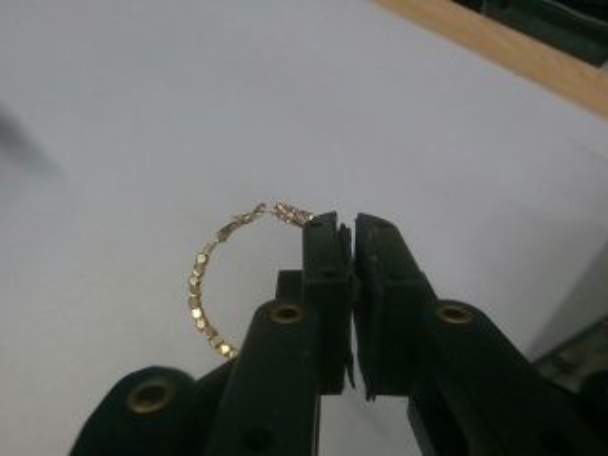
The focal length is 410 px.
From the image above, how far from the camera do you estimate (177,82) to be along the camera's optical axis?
321mm

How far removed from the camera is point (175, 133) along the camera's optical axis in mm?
288

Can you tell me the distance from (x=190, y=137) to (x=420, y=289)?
9.65 inches

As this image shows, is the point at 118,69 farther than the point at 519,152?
Yes

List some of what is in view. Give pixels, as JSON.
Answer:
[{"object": "gold bracelet", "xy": [209, 285]}]

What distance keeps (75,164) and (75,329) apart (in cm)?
11.7

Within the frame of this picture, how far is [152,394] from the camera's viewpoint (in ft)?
0.19

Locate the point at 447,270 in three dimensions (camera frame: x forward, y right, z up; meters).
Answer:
(0.232, 0.081, -0.024)

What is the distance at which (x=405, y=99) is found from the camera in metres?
0.32

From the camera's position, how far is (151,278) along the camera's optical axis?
225mm

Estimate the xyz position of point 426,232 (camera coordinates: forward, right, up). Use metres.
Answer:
(0.247, 0.073, -0.003)

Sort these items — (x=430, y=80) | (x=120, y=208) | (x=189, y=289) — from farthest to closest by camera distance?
1. (x=430, y=80)
2. (x=120, y=208)
3. (x=189, y=289)

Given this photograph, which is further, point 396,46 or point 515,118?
point 396,46

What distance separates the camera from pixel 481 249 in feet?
0.79

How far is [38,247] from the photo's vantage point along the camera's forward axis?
234mm

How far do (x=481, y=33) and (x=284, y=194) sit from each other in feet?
0.96

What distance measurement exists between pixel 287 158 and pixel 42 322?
16.9 centimetres

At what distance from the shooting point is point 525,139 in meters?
0.29
